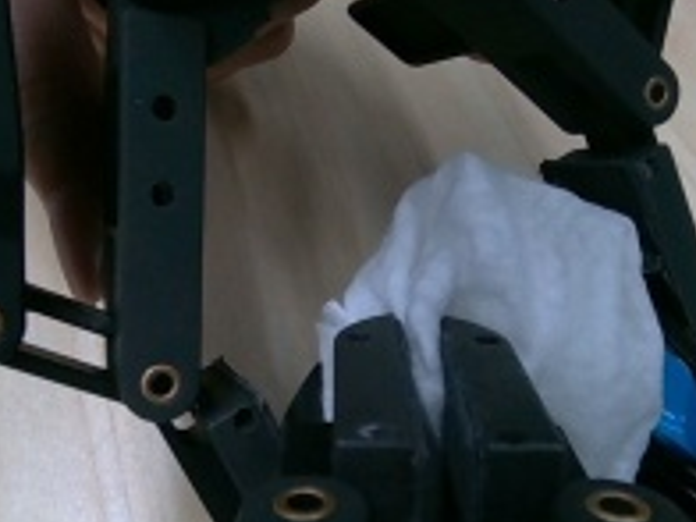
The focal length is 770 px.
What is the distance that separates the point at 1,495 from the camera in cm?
13.9

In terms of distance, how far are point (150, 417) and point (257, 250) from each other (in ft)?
0.25

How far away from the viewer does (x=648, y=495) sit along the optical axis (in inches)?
2.62

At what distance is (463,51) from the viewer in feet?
0.46

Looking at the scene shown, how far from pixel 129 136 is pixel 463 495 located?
0.193 feet

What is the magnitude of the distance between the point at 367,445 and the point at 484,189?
41mm

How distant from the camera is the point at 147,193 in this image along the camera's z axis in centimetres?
9.8

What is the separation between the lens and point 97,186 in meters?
0.11

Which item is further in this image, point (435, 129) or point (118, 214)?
point (435, 129)

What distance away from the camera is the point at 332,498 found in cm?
6.6

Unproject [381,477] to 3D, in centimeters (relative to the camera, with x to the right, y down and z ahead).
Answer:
(0.3, 2.0, 7.1)

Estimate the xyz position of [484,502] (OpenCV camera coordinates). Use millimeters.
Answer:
(12, 22, 69)

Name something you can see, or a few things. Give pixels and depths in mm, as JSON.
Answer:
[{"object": "wipe", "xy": [527, 282], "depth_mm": 96}]

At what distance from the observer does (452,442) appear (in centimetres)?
8.1

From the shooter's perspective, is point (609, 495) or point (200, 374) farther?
point (200, 374)

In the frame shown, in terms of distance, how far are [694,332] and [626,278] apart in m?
0.04

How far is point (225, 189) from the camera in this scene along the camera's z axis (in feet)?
0.60

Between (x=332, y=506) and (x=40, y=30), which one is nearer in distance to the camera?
(x=332, y=506)
